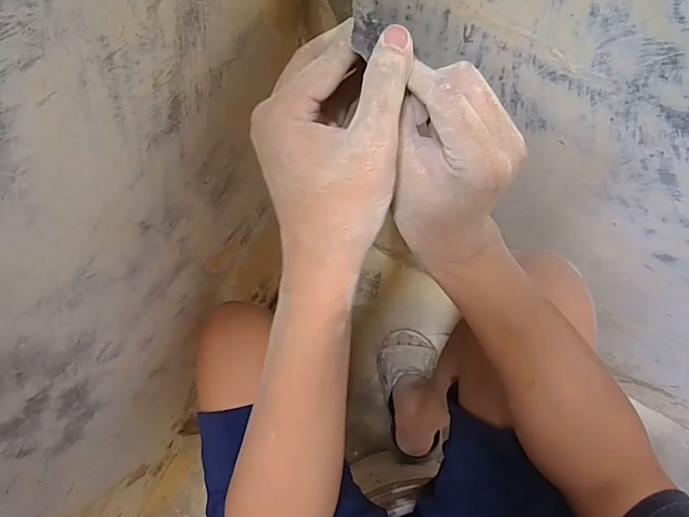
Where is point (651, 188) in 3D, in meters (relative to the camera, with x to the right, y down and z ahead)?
(0.216, -0.042, 0.285)

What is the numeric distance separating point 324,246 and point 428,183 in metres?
0.068

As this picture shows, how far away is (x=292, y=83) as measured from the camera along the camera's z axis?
0.764ft

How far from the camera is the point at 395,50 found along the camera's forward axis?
0.746 feet

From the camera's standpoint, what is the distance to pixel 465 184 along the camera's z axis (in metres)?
0.241

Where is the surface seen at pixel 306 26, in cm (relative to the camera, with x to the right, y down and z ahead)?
(-2.8, -17.1, 32.7)

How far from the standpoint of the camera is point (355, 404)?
2.992 ft

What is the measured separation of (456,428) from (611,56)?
1.190 feet

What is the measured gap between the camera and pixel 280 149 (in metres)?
0.233

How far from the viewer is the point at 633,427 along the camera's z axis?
29.7 centimetres

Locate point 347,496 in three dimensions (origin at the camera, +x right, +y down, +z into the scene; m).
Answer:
(0.004, 0.240, 0.439)

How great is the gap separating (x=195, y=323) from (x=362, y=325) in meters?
0.470

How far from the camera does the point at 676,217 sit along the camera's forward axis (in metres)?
0.293

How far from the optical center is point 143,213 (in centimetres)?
28.4

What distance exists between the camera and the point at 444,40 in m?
0.274
